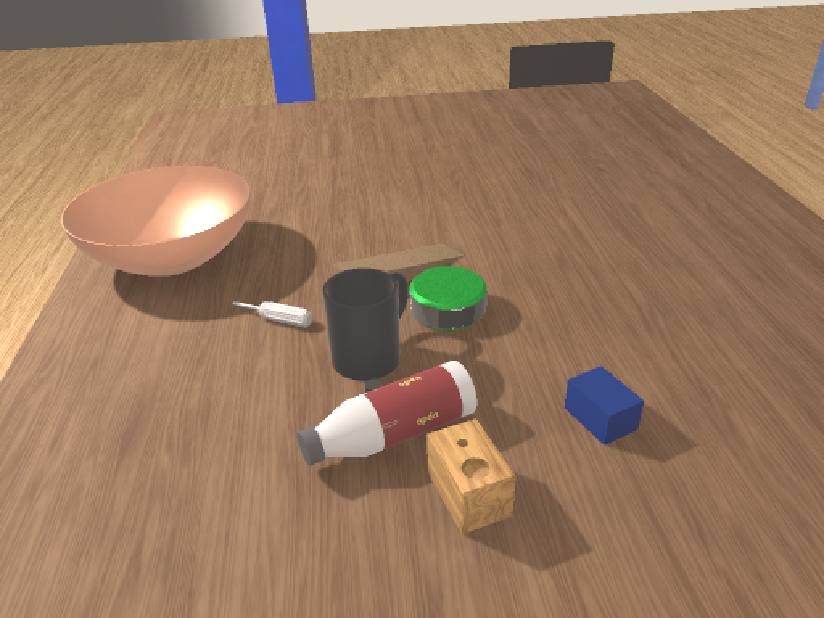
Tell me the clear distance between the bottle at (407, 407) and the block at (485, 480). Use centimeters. 2.9 centimetres
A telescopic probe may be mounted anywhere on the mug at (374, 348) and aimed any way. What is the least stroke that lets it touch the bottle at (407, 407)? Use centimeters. 5.2 centimetres
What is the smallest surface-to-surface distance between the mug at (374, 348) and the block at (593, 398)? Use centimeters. 17.0 centimetres
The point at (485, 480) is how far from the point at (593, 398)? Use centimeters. 14.5 centimetres
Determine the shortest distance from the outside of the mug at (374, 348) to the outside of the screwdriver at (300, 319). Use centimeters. 4.8 centimetres
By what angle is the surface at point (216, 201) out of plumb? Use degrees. 40°
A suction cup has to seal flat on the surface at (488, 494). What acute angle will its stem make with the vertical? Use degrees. 89°
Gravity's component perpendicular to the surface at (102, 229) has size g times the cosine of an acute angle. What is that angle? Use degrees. 48°
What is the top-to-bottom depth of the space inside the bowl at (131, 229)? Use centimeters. 7.6 centimetres
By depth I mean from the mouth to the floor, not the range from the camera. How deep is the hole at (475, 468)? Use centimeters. 0.7 centimetres
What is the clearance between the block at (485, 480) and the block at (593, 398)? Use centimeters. 10.6 centimetres
